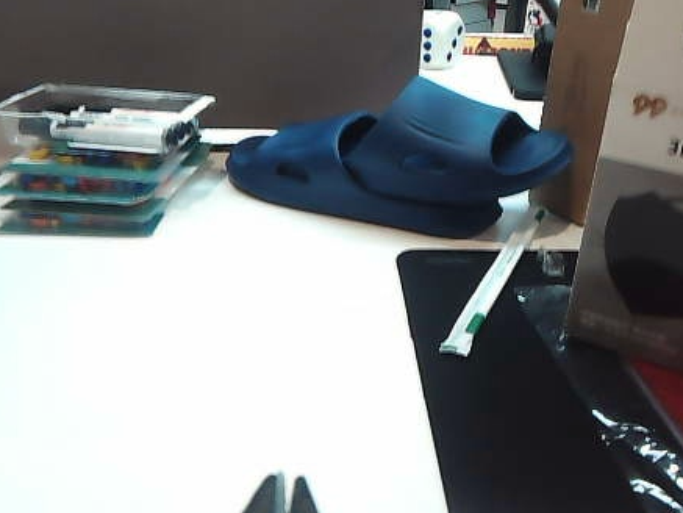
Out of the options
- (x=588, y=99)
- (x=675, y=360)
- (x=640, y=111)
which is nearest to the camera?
(x=640, y=111)

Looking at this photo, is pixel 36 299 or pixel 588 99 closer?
pixel 36 299

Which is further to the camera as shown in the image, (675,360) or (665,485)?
(675,360)

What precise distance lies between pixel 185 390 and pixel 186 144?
1.055ft

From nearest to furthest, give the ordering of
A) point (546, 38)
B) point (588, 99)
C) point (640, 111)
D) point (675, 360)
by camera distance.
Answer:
point (640, 111)
point (675, 360)
point (588, 99)
point (546, 38)

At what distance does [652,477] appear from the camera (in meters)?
0.359

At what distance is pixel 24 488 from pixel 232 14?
1.718 ft

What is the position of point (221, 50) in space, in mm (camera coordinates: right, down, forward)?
(-128, -218, 745)

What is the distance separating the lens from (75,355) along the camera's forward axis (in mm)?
446

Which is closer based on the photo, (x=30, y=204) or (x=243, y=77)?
(x=30, y=204)

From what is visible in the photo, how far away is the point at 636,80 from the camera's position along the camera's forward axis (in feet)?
1.228

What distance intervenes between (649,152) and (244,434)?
266mm

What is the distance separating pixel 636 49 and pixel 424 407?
227 millimetres

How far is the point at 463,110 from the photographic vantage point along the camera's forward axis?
1.937 ft

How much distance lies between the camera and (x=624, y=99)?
1.250ft

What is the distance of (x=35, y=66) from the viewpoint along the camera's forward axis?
29.48 inches

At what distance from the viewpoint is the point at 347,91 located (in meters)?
0.769

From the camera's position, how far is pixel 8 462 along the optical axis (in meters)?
0.366

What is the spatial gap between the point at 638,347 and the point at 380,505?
7.57 inches

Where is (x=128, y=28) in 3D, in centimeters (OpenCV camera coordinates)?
(-22.2, -23.7, 73.3)

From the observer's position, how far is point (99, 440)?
0.381m

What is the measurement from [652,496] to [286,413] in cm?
18.9

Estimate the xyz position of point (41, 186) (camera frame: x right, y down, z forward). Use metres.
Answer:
(-0.253, -0.059, 0.602)
